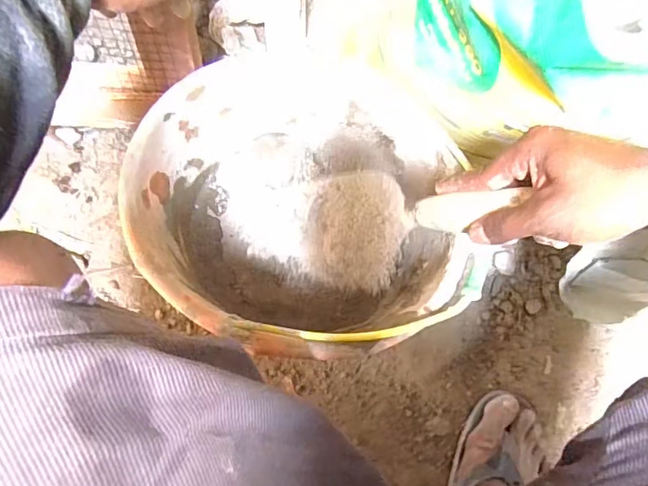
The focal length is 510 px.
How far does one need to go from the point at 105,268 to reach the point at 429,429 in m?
0.45

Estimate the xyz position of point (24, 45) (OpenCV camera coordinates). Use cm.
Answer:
(-14.9, -9.8, 25.0)

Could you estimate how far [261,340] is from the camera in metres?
0.41

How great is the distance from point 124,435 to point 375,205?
29.1 centimetres

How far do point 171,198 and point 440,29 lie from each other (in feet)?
0.99

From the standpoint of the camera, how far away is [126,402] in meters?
0.23

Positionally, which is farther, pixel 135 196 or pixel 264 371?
pixel 264 371

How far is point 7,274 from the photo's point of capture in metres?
0.21

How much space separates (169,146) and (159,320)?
23.2 centimetres

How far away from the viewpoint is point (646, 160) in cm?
29.8

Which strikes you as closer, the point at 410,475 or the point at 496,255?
the point at 410,475

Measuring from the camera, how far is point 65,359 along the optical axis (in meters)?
0.21

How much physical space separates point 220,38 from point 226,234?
0.29 meters

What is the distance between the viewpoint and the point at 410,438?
0.62m

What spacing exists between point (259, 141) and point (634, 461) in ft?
1.48

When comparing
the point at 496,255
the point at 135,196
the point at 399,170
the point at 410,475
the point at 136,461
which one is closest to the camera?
the point at 136,461

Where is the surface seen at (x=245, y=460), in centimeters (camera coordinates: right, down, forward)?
(-4.5, 12.3, 28.6)

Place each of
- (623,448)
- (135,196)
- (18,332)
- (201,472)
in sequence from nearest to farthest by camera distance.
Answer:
(18,332)
(201,472)
(623,448)
(135,196)

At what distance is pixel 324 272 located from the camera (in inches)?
18.57

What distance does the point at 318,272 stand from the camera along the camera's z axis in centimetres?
47.4

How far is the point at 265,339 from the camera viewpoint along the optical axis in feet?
1.34

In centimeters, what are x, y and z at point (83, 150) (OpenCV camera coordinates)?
(-31.7, -12.2, 66.4)

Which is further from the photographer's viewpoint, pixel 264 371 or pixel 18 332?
pixel 264 371
